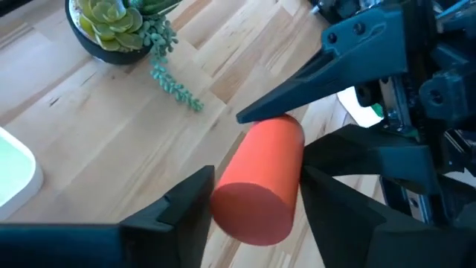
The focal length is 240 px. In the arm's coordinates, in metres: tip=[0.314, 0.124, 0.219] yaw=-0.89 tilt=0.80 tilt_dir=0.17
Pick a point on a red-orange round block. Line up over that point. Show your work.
Red-orange round block: pixel (265, 175)
Where the gripper would land: (261, 178)
Error right in the picture ≈ -0.015 m
Error up in the picture ≈ -0.004 m
Picture right, in the arm's axes = (cos(yaw), sin(yaw)) = (cos(-0.89), sin(-0.89)) = (0.629, -0.777)
Picture up, in the arm's axes = (-sin(yaw), cos(yaw)) = (0.777, 0.629)
Move = error right × picture right + error up × picture up = -0.015 × (0.629, -0.777) + (-0.004) × (0.777, 0.629) = (-0.013, 0.009) m
New position = tip + move = (0.314, 0.124) + (-0.013, 0.009) = (0.301, 0.133) m
Length of the move = √((-0.013)² + 0.009²) = 0.016 m
Lined up before moving (within 0.02 m)? 0.016 < 0.02, so yes
